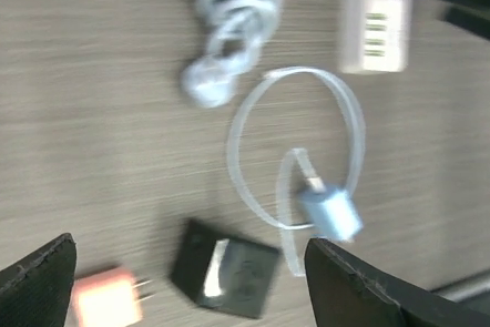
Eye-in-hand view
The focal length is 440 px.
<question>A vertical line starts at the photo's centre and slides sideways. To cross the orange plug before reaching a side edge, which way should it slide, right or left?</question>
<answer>left</answer>
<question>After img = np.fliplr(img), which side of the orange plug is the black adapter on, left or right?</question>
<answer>left</answer>
